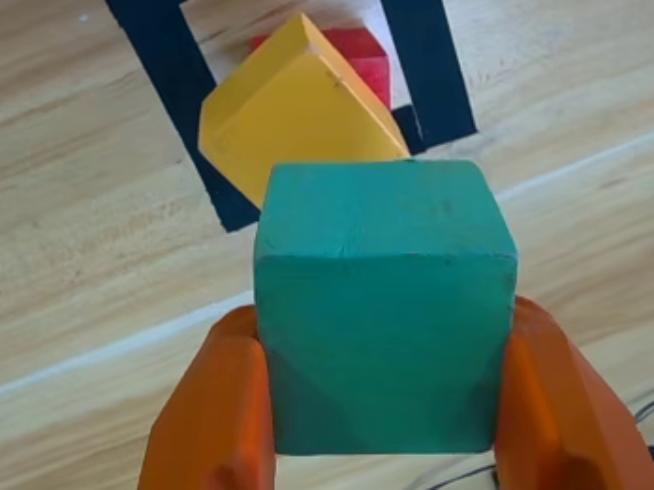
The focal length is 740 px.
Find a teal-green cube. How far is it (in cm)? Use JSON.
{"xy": [386, 261], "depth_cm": 11.3}
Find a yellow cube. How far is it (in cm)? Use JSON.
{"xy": [294, 104], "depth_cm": 18.0}
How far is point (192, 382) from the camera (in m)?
0.113
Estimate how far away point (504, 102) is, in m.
0.271
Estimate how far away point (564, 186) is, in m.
0.293
